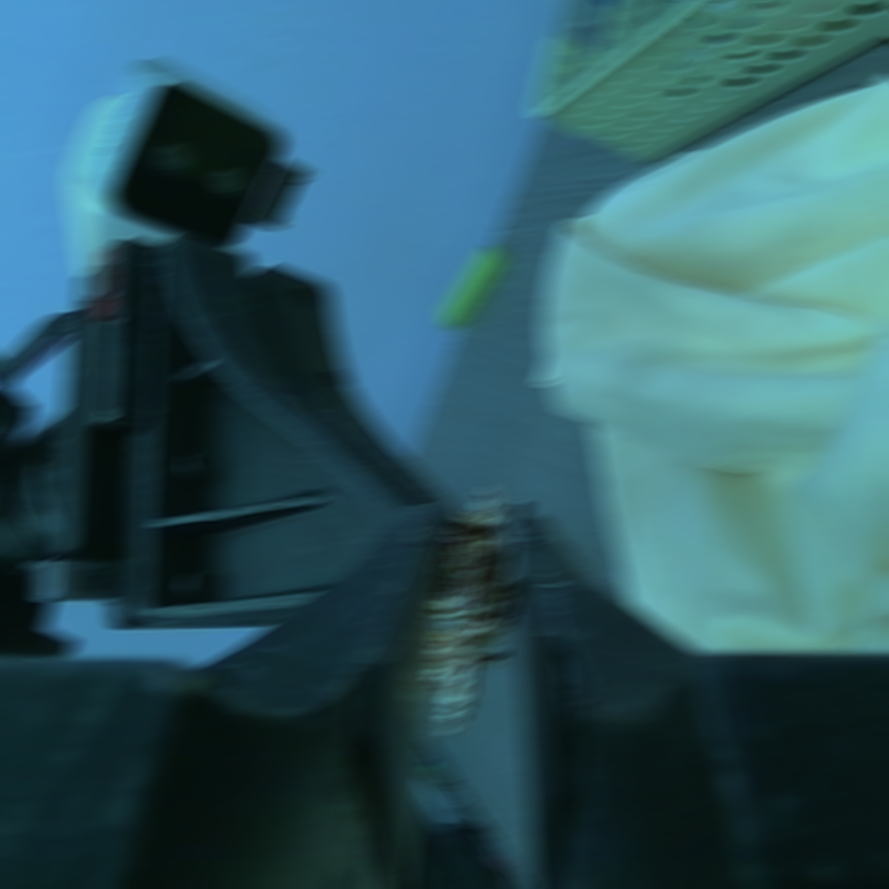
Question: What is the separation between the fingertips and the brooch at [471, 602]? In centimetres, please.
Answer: 1.2 centimetres

